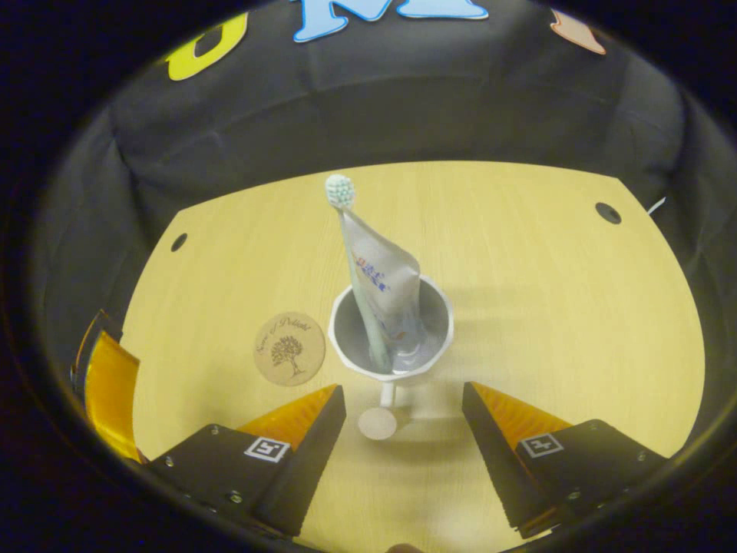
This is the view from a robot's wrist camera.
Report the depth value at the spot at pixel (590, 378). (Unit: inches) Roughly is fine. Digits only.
6
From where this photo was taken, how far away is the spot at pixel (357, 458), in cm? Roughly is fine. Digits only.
18
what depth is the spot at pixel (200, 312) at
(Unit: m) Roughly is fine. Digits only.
0.32
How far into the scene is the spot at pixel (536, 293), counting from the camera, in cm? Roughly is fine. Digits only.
23
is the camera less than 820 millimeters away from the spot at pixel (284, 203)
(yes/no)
Yes.
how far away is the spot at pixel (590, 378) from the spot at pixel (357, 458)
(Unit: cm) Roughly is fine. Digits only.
26
